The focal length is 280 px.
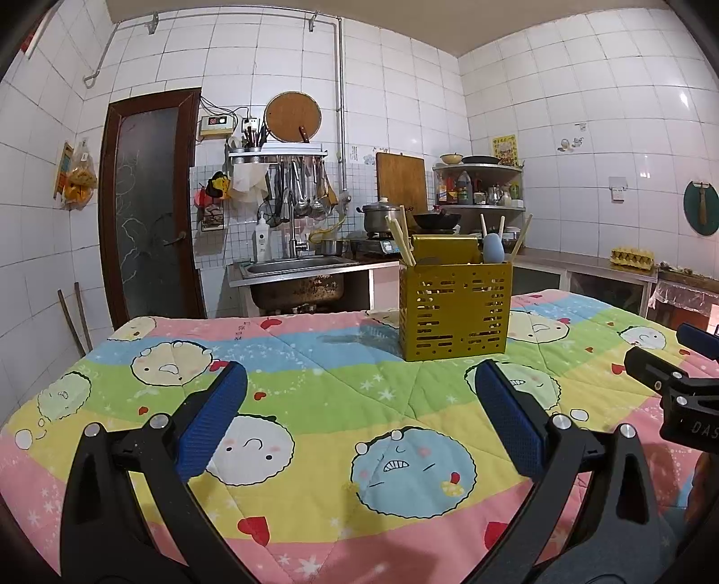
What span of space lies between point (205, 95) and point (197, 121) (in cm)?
18.7

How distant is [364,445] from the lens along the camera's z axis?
0.687 ft

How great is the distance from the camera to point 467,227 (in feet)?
7.28

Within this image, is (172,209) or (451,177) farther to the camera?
(451,177)

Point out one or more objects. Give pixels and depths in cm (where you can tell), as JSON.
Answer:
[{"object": "sink", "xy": [292, 267]}, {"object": "pale blue utensil", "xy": [494, 247], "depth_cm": 36.6}, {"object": "yellow slotted utensil holder", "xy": [456, 310], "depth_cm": 34.7}]

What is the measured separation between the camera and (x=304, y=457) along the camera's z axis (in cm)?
19.5

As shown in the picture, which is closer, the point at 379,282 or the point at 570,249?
the point at 379,282

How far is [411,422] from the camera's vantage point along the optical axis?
0.23 m

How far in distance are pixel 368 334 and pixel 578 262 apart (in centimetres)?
139.6

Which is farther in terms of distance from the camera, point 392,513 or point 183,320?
point 183,320

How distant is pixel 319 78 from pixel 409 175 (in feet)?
3.18

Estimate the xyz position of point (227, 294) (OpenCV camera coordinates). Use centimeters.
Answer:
(-77.5, 4.9, 150.5)

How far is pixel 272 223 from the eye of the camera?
1.51 m

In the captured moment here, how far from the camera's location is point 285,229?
1.56 metres

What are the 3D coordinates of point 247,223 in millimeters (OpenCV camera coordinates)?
(-645, -366, 1493)

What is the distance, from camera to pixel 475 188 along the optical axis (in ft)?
6.51

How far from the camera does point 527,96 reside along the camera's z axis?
1.54m

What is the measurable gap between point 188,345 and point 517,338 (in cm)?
52.8
